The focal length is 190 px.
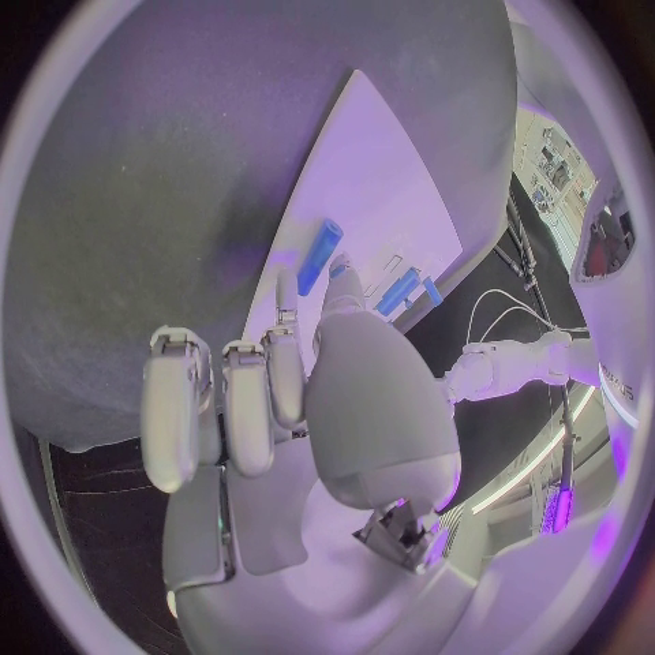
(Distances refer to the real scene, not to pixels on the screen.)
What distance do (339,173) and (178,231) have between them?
9.0 centimetres

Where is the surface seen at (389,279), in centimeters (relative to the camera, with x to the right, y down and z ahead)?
(7.7, -4.3, 19.7)

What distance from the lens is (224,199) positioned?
0.076 m

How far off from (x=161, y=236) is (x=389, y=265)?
0.612ft

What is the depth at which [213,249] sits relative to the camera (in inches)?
3.67

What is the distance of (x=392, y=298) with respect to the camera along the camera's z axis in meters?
0.214

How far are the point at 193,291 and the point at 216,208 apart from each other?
0.052 metres

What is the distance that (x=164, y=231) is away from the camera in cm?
6.8

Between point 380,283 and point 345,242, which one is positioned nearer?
point 345,242

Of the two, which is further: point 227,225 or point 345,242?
point 345,242

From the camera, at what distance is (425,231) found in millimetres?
180

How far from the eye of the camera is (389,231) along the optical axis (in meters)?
0.153

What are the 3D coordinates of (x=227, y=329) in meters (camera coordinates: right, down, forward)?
(-0.085, 0.002, 0.156)

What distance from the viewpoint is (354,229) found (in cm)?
13.2

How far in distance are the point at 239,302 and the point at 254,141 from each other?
0.321 feet

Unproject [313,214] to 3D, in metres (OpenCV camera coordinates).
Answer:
(-0.005, -0.055, 0.106)

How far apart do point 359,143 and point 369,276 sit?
0.397 ft

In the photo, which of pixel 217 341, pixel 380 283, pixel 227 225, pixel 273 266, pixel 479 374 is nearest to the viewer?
pixel 227 225

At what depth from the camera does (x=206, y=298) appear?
11.7 centimetres

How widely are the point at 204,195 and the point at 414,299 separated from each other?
40.0 cm

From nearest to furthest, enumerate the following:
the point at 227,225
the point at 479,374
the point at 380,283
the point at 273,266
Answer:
1. the point at 227,225
2. the point at 273,266
3. the point at 380,283
4. the point at 479,374

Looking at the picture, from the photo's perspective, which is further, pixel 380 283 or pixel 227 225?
pixel 380 283

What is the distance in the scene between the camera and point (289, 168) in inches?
3.21
